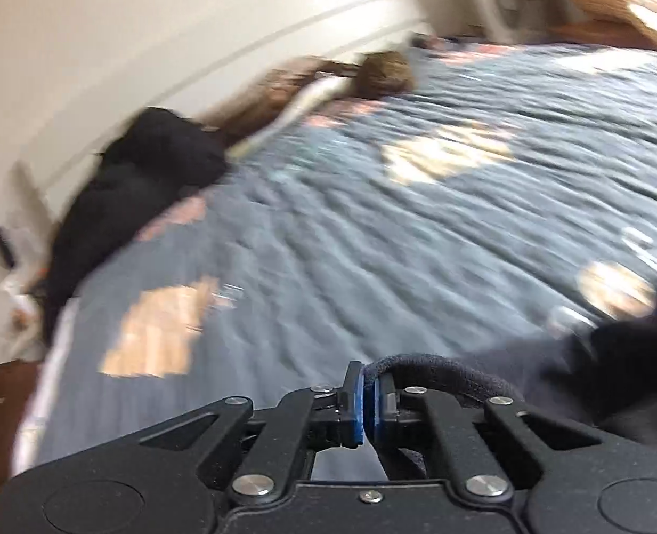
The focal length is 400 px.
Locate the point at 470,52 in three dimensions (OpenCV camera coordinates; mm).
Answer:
(454, -720, 1129)

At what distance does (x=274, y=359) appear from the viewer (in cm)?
39.0

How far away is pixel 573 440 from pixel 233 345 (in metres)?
0.408

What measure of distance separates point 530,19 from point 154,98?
1579mm

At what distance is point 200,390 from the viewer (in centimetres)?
40.1

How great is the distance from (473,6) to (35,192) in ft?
6.827

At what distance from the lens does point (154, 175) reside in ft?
3.399

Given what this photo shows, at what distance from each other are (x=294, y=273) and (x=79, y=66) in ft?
4.412

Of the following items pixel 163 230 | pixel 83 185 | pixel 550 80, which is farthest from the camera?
pixel 83 185

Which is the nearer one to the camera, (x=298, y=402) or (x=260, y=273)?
(x=298, y=402)

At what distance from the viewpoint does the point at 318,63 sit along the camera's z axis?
4.114ft

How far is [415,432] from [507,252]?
315 millimetres

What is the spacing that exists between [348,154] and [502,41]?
115.0 centimetres

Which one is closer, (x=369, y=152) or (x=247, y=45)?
(x=369, y=152)

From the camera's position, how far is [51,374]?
67.0 centimetres

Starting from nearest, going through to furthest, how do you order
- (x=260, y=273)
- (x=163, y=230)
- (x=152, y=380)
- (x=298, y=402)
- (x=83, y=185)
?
(x=298, y=402) → (x=152, y=380) → (x=260, y=273) → (x=163, y=230) → (x=83, y=185)

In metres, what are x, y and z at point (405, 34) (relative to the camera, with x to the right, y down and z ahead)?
(0.300, -0.977, 1.456)

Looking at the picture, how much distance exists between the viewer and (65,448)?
0.414 meters

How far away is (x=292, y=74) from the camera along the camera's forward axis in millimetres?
1174

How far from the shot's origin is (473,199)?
470 mm

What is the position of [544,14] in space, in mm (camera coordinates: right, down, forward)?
(939, -1160, 1346)

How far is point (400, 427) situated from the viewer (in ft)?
0.329

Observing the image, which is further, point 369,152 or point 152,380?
point 369,152
